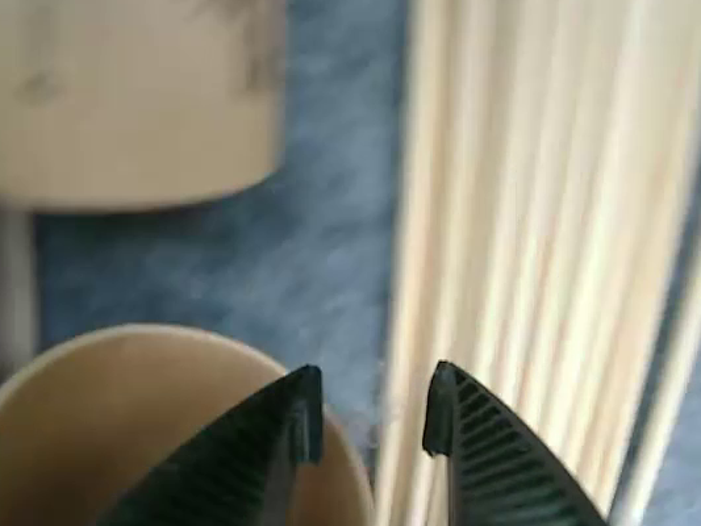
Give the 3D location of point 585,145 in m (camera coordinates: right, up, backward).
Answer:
(0.054, 0.027, -0.135)

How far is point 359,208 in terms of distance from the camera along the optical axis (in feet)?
0.477

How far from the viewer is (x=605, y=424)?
0.156 metres

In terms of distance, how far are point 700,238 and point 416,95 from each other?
79 millimetres

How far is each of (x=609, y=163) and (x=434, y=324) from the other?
0.182ft

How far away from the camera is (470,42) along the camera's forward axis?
13.0 cm

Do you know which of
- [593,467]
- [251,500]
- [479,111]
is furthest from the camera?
[593,467]

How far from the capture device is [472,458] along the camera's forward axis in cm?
9.8

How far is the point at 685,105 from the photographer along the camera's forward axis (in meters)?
0.136

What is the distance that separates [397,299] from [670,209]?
2.71 inches

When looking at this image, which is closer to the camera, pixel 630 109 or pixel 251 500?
pixel 251 500

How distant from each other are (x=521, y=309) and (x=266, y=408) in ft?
0.229

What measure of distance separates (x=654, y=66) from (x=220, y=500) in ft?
0.413

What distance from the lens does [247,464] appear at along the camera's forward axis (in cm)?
9.7

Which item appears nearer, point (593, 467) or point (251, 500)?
point (251, 500)

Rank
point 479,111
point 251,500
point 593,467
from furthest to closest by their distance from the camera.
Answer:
point 593,467 > point 479,111 > point 251,500

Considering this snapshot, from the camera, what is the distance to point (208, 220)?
145mm

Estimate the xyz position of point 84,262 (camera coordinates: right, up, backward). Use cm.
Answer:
(-6.5, 0.0, -14.7)

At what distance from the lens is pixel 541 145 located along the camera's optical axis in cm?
13.4

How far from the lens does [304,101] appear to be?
13.7cm

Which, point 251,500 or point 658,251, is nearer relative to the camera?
point 251,500

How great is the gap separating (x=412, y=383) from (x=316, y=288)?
0.035 metres

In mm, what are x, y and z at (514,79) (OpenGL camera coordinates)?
(36, 40, -131)
